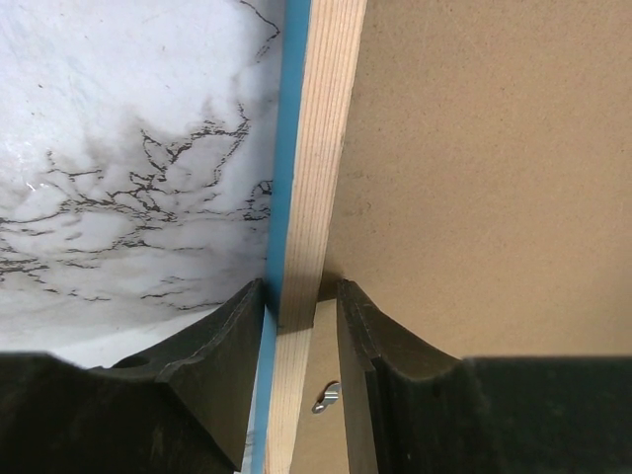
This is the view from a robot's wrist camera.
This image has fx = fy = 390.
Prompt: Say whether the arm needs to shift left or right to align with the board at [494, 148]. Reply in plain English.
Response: Right, no doubt.

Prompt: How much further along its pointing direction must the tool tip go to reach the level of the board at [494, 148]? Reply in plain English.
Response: 48 mm in the pointing direction.

